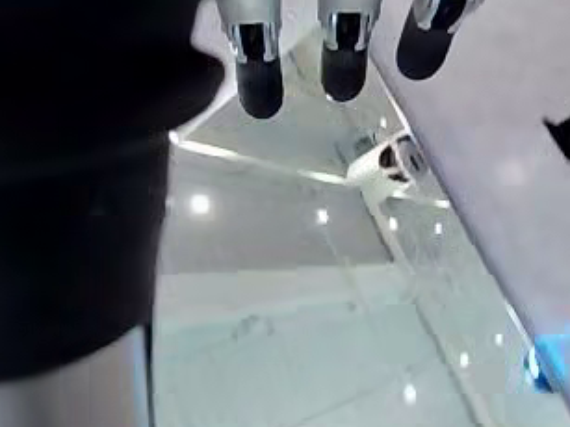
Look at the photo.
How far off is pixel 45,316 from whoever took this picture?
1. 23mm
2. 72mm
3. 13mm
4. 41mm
2
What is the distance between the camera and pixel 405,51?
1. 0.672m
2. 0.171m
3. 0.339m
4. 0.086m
2
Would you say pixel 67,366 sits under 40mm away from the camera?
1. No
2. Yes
1
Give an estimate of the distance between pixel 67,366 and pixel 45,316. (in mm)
9mm.
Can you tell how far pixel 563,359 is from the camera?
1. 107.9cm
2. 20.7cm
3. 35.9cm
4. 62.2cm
4
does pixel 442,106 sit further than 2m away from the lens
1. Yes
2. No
2
